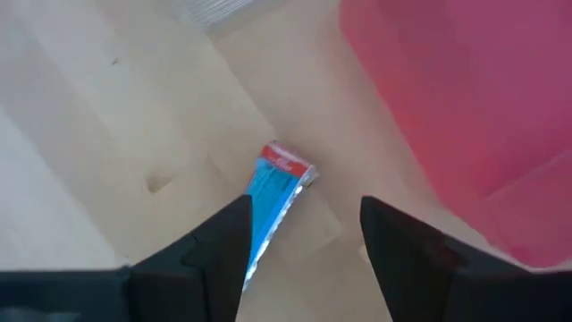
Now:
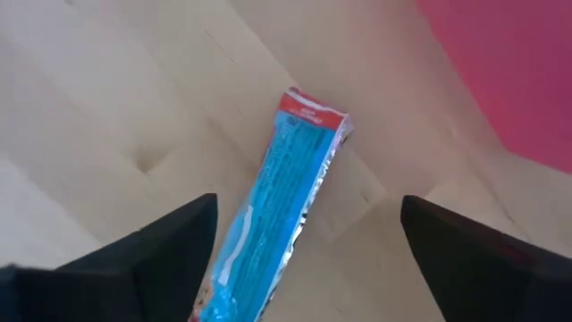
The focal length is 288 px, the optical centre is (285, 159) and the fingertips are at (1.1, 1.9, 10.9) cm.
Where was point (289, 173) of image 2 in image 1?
[260, 207]
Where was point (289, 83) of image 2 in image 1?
[270, 133]
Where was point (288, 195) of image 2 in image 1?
[255, 223]
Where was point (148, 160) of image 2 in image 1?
[155, 184]
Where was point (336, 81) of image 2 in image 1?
[307, 136]
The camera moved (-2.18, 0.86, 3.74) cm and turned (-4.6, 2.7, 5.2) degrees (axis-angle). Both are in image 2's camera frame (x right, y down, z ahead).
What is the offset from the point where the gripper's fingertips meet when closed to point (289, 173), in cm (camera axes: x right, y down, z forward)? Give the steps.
Match in image 1: (260, 207)
Lens distortion: small
Corrected for the turn = (260, 207) rotated by (4.6, -2.7, -5.2) degrees = (250, 186)
Parallax in x = 250 − 289 = -39 px
Pixels from centre = 250 − 285 = -35 px
Depth = (focal length × move right − pixels from centre × move ahead) / parallax = (288 × (-2.18) − (-35) × 3.74) / (-39) = (-627.84 − (-130.9)) / (-39) = -496.94 / (-39) = 12.7 cm
Right of the camera = (x − centre x) × depth / focal length = (289 − 285) × 12.7 / 288 = 0.2 cm
Down from the camera = (y − centre y) × depth / focal length = (173 − 159) × 12.7 / 288 = 0.6 cm
Offset = (right, down, depth) − fingertips = (0.2, 0.6, 12.7) − (1.1, 1.9, 10.9) = (-0.9, -1.3, 1.8) cm
Is that point where the fingertips would close? no
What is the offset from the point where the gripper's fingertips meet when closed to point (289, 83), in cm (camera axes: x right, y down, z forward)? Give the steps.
Match in image 1: (270, 133)
Lens distortion: small
Corrected for the turn = (270, 133) rotated by (4.6, -2.7, -5.2) degrees = (253, 111)
Parallax in x = 253 − 289 = -36 px
Pixels from centre = 253 − 285 = -32 px
Depth = (focal length × move right − pixels from centre × move ahead) / parallax = (288 × (-2.18) − (-32) × 3.74) / (-36) = (-627.84 − (-119.68)) / (-36) = -508.16 / (-36) = 14.1 cm
Right of the camera = (x − centre x) × depth / focal length = (289 − 285) × 14.1 / 288 = 0.2 cm
Down from the camera = (y − centre y) × depth / focal length = (83 − 159) × 14.1 / 288 = -3.7 cm
Offset = (right, down, depth) − fingertips = (0.2, -3.7, 14.1) − (1.1, 1.9, 10.9) = (-0.9, -5.6, 3.2) cm
Is that point where the fingertips would close? no
